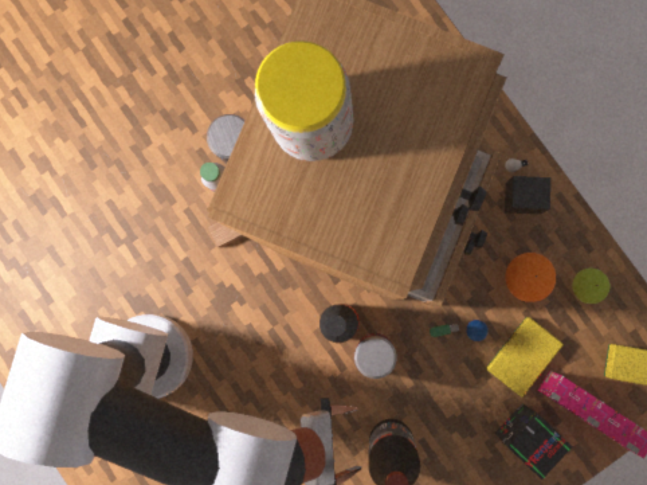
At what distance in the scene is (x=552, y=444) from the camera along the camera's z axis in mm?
1090

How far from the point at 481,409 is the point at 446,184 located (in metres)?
0.65

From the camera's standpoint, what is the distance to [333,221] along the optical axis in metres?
0.69

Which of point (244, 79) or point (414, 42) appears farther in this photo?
point (244, 79)

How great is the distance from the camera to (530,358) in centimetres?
119.8

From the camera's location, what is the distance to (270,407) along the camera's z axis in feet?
4.08

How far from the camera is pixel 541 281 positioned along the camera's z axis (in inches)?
45.53

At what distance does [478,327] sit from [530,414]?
0.16m

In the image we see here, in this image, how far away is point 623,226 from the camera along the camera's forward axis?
81.53 inches

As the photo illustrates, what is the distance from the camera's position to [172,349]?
4.035ft

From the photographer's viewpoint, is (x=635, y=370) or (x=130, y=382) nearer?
(x=130, y=382)

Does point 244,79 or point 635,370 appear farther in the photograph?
point 244,79

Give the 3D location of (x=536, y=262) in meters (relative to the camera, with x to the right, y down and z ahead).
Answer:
(0.349, 0.033, 1.163)

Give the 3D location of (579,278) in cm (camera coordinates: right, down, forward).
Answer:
(42.8, 6.1, 118.5)

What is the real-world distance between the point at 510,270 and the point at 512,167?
0.601 feet

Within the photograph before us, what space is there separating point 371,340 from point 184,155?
1.562ft

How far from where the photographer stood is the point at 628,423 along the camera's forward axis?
1.12 meters
